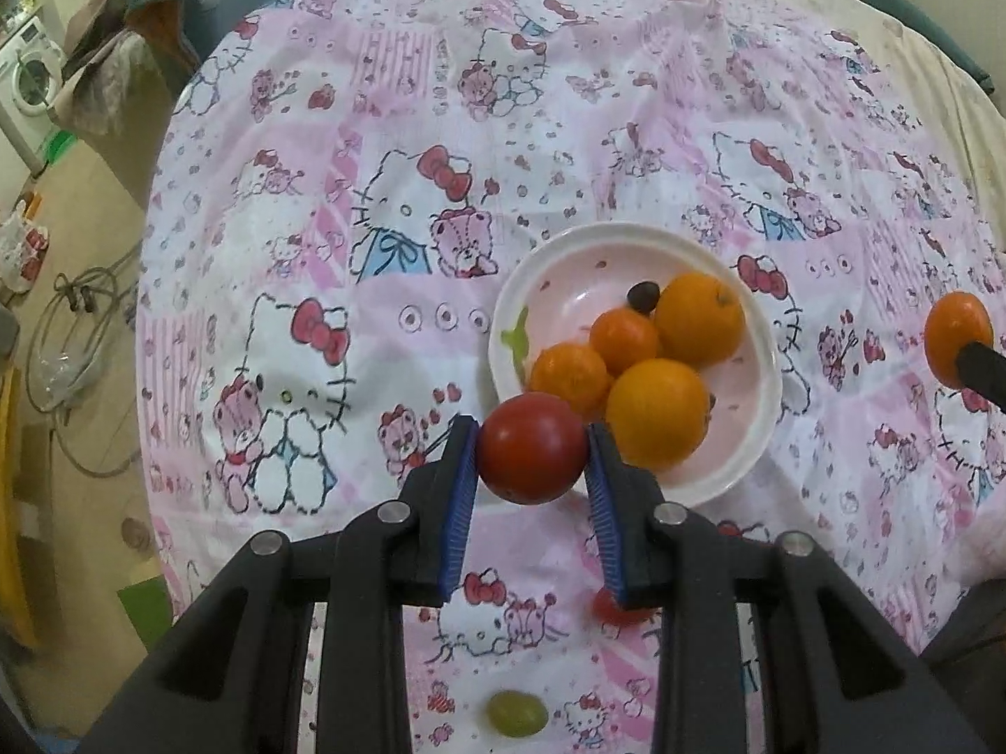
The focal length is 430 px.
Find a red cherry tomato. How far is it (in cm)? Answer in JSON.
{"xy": [533, 447], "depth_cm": 10.6}
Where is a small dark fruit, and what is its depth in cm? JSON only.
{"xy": [641, 295], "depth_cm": 28.7}
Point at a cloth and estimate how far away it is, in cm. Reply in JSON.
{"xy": [440, 103], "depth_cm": 36.9}
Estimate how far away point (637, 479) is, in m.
0.090
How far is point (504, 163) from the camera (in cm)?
32.4
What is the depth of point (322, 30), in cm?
33.6
